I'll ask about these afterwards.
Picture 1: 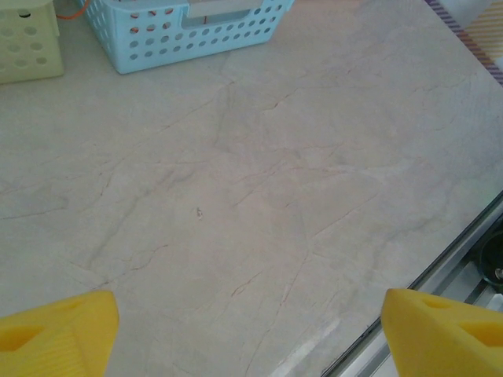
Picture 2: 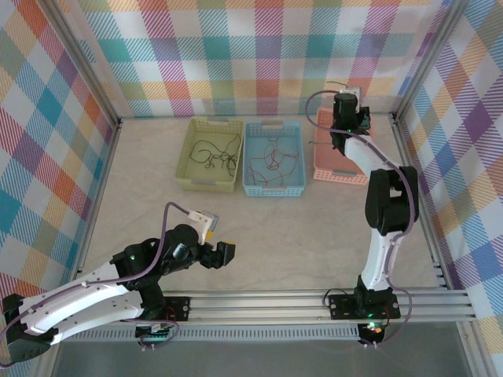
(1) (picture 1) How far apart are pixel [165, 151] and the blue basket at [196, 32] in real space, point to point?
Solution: 0.119 meters
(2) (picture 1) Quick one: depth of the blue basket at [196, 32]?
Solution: 0.293 meters
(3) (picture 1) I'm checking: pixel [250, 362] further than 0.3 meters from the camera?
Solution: no
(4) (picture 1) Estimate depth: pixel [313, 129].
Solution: 0.350 meters
